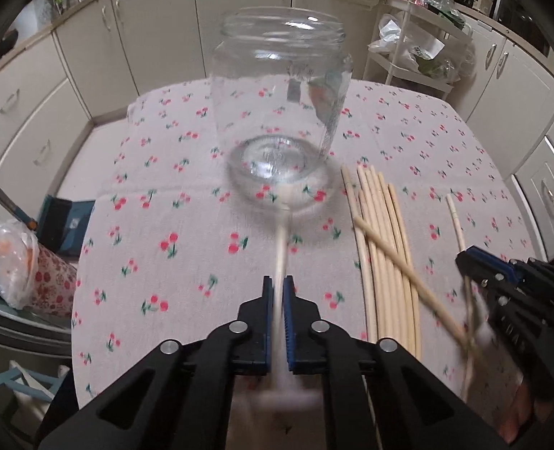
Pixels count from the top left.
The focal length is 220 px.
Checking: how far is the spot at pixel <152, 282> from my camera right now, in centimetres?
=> 12.2
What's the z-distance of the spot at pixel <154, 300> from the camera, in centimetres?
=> 11.7
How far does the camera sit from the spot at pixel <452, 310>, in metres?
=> 0.119
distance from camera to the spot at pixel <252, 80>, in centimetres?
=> 8.6
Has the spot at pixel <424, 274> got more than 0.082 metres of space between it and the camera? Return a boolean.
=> True
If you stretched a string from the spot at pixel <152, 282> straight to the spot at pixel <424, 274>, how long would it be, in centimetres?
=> 18.7
